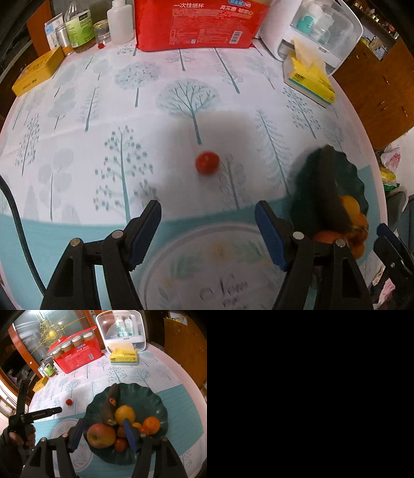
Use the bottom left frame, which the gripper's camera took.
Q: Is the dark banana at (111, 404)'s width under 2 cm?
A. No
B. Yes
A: A.
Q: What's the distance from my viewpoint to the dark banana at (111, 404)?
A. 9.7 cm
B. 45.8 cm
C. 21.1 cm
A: C.
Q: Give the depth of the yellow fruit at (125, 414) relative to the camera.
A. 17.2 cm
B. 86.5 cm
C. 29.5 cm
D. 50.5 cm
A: A.
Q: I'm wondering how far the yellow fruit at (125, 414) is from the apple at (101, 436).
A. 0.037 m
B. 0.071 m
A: B.
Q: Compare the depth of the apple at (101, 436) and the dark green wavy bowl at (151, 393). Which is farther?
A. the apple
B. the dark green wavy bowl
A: B.
